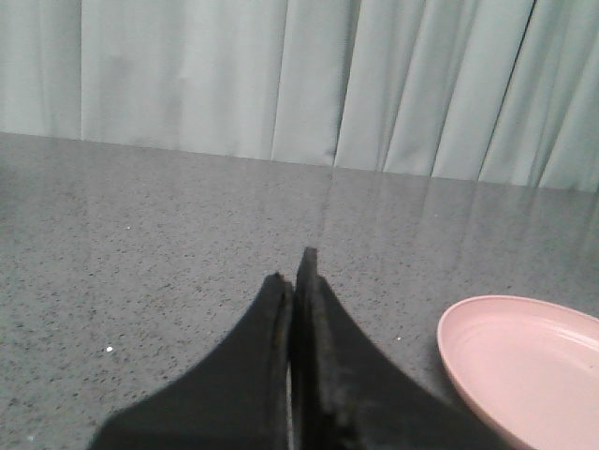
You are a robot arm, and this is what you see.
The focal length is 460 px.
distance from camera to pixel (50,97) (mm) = 728
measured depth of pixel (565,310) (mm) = 411
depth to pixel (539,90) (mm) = 822
